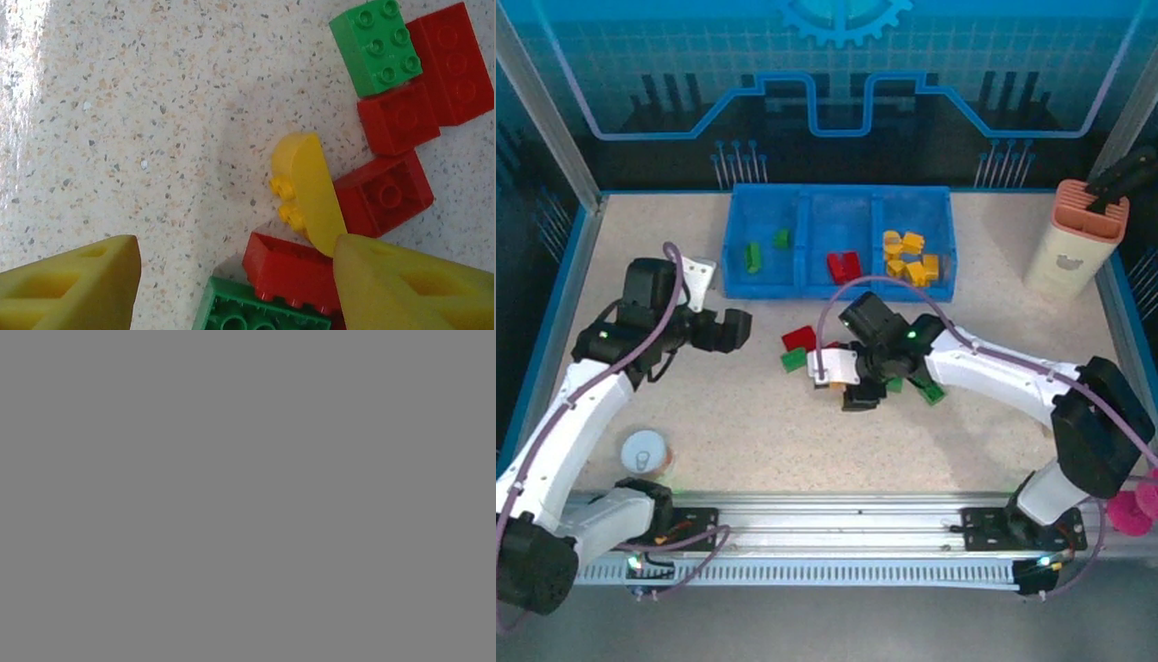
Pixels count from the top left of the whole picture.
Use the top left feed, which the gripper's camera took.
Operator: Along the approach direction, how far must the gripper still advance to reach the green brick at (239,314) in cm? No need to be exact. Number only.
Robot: 4
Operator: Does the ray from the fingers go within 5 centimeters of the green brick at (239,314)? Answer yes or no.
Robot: No
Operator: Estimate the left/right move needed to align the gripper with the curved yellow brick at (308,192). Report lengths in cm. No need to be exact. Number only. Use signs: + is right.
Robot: +3
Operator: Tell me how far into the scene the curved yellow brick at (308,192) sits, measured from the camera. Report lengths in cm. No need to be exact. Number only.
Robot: 16
